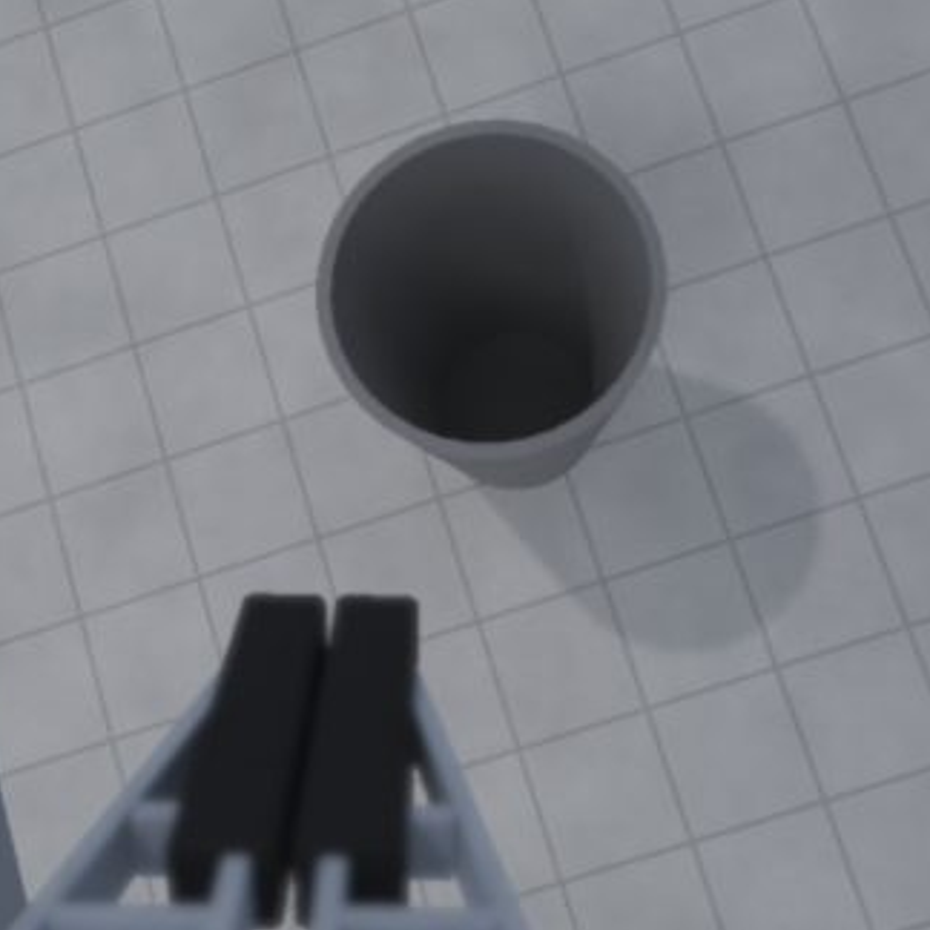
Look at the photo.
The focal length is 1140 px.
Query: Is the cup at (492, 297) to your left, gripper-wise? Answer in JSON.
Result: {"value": false}
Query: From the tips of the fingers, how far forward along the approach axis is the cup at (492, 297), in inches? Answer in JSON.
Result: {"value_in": 8.0}
